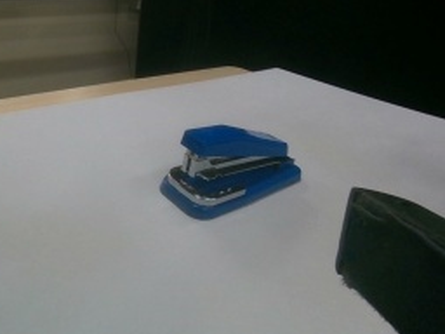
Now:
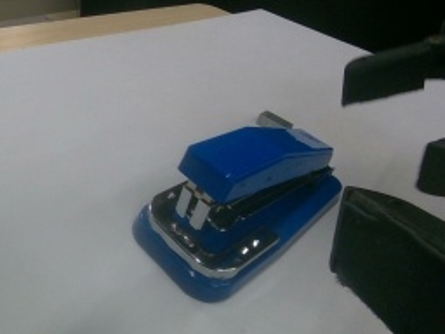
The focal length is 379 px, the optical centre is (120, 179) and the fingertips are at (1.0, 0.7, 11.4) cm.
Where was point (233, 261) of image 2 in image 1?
[212, 194]
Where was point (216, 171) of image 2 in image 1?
[197, 141]
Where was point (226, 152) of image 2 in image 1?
[206, 133]
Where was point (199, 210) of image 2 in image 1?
[192, 166]
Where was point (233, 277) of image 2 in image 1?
[214, 206]
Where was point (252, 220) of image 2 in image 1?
[230, 178]
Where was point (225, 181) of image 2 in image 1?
[201, 145]
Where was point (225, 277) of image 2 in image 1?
[209, 205]
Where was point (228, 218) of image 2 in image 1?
[212, 173]
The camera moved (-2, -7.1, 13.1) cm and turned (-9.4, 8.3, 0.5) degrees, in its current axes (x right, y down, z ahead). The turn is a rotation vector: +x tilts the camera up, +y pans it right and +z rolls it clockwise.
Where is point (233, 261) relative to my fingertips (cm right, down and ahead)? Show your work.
Match in image 1: (212, 194)
Lens distortion: small
Corrected for the turn = (212, 194) rotated by (9.4, -8.3, -0.5) degrees = (156, 131)
Shift in y = 131 - 261 = -130 px
Pixels from centre = 131 - 179 = -48 px
Depth = (focal length · move down - pixels from centre · move ahead) / shift = (379 · (-7.1) - (-48) · 13.1) / (-130) = (-2690.9 - (-628.8)) / (-130) = -2062.1 / (-130) = 15.9 cm
Right of the camera = (x - centre x) · depth / focal length = (233 - 120) · 15.9 / 379 = 4.7 cm
Down from the camera = (y - centre y) · depth / focal length = (261 - 179) · 15.9 / 379 = 3.4 cm
From the fingertips = (right, down, depth) - fingertips = (4.7, 3.4, 15.9) - (1.0, 0.7, 11.4) = (3.7, 2.7, 4.5) cm
Is that point where the fingertips would close? no
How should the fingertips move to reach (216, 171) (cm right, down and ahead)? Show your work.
Match in image 1: (197, 141)
Lens distortion: small
Corrected for the turn = (197, 141) rotated by (9.4, -8.3, -0.5) degrees = (142, 77)
Shift in y = 77 - 171 = -94 px
Pixels from centre = 77 - 179 = -102 px
Depth = (focal length · move down - pixels from centre · move ahead) / shift = (379 · (-7.1) - (-102) · 13.1) / (-94) = (-2690.9 - (-1336.2)) / (-94) = -1354.7 / (-94) = 14.4 cm
Right of the camera = (x - centre x) · depth / focal length = (216 - 120) · 14.4 / 379 = 3.6 cm
Down from the camera = (y - centre y) · depth / focal length = (171 - 179) · 14.4 / 379 = -0.3 cm
From the fingertips = (right, down, depth) - fingertips = (3.6, -0.3, 14.4) - (1.0, 0.7, 11.4) = (2.6, -1.0, 3.0) cm
Is that point where the fingertips would close? no
